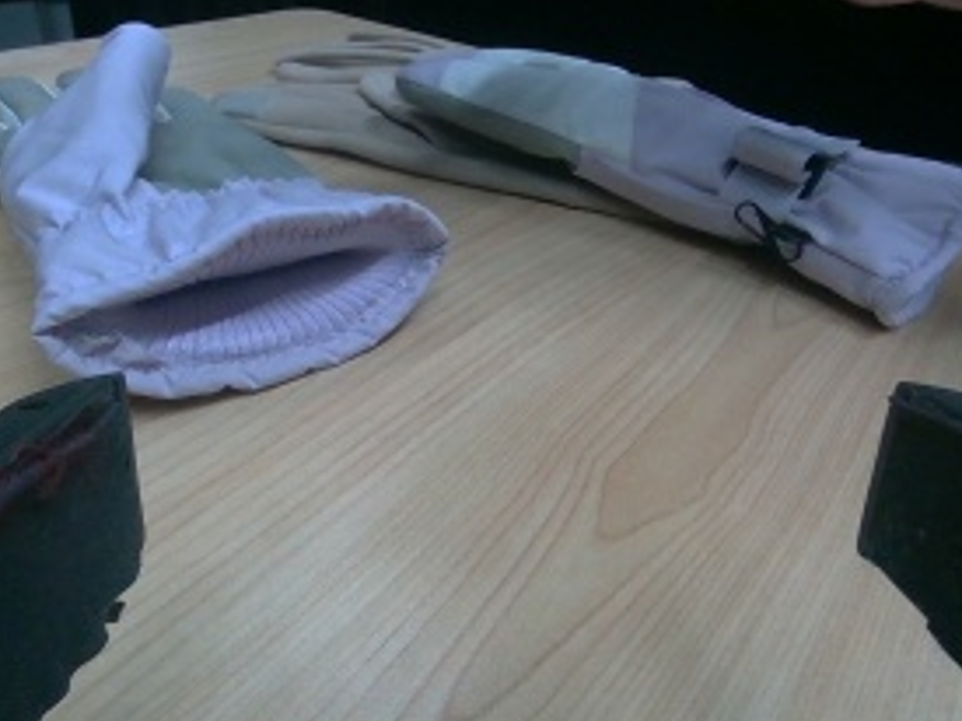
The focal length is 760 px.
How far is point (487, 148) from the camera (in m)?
0.35
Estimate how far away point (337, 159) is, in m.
0.35
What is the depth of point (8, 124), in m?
0.30
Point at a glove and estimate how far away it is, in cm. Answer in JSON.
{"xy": [858, 215], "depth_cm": 26.4}
